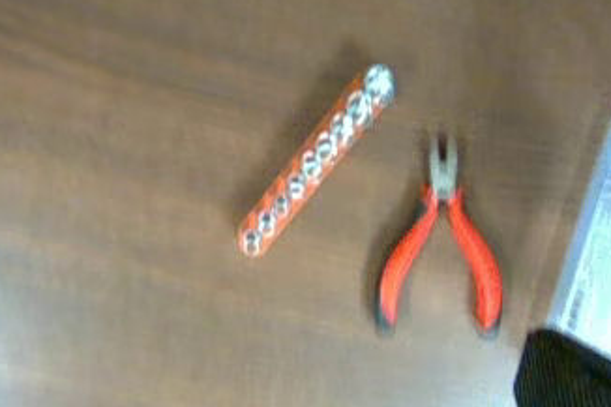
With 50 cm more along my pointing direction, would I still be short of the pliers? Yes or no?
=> No
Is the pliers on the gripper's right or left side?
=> Right
